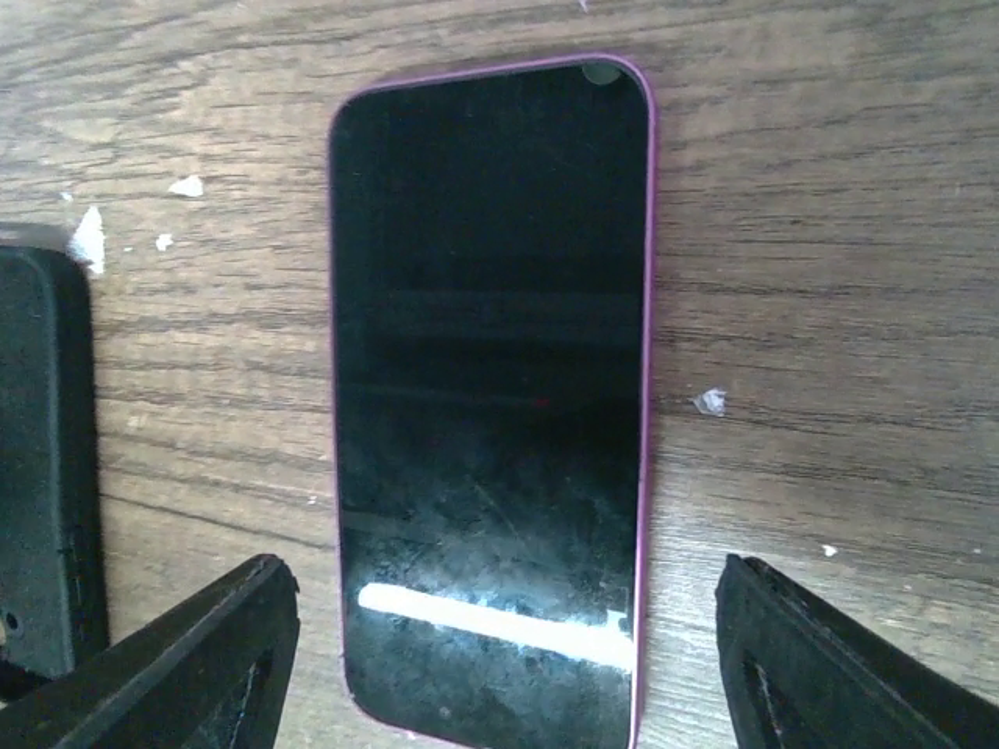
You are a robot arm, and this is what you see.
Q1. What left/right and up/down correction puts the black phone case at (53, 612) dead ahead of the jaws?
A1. 14.4 cm to the left, then 7.9 cm down

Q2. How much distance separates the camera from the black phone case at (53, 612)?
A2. 19.3 cm

